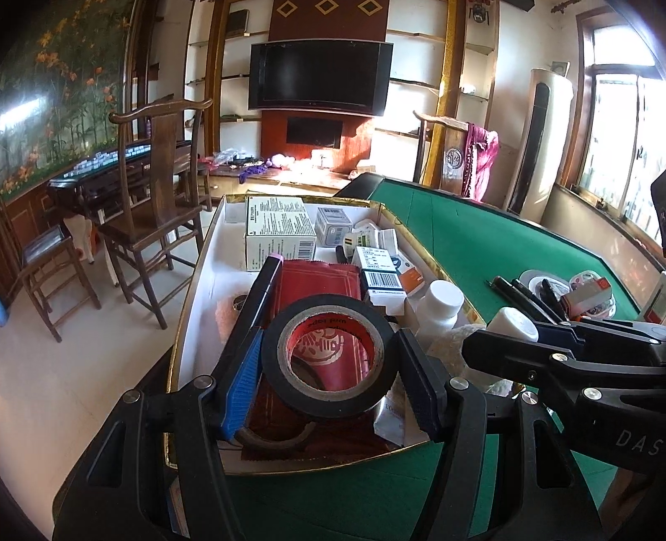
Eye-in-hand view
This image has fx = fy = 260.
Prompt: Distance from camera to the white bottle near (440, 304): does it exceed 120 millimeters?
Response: yes

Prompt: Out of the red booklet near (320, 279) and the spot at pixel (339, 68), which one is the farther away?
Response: spot at pixel (339, 68)

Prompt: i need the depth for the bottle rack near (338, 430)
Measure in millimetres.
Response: not in the image

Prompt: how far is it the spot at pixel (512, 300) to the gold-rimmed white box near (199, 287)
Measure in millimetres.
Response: 361

